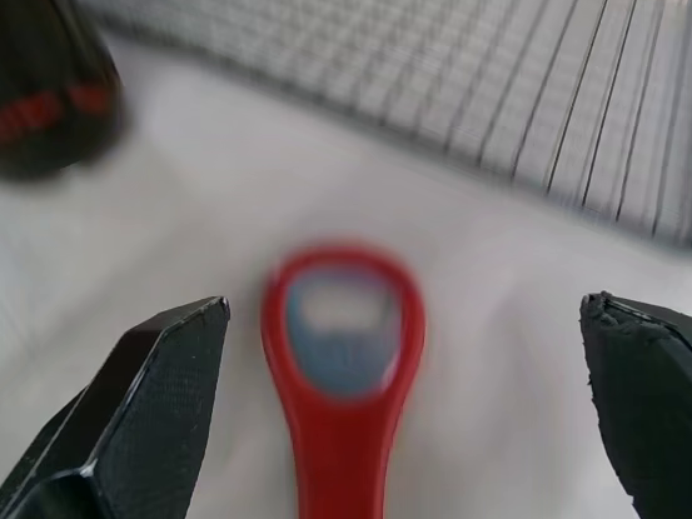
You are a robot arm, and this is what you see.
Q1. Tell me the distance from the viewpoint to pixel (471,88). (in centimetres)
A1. 20.5 cm

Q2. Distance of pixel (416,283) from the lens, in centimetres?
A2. 14.4 cm

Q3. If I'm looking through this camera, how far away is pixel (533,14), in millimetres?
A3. 237 mm

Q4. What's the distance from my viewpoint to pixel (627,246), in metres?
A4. 0.169 m

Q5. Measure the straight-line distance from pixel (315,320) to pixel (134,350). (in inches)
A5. 2.6 in

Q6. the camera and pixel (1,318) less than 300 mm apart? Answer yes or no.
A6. yes

